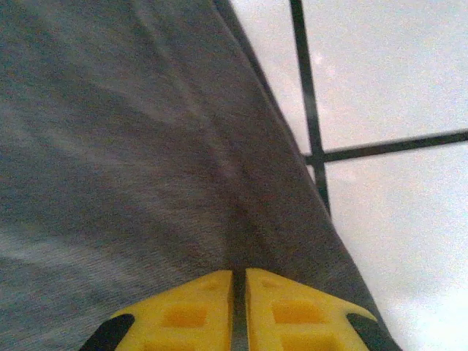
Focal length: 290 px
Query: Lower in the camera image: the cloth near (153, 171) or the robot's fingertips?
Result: the robot's fingertips
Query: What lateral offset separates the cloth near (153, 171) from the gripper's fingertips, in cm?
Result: 2.8 cm to the left
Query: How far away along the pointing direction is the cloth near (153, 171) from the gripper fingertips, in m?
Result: 0.016 m
